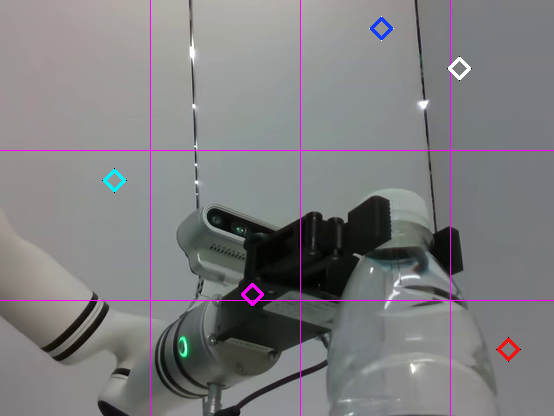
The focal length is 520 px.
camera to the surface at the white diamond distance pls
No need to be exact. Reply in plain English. Approximately 84 cm.
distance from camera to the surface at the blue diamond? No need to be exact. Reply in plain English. Looks like 93 cm.
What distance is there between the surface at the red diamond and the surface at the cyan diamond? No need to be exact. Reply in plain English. Best guess: 61 cm.
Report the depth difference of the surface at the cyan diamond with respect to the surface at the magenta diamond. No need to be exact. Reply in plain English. by 48 cm
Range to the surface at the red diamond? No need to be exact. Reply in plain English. It's roughly 74 cm from the lens.
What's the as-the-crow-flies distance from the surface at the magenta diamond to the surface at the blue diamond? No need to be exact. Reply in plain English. Straight line: 75 cm.
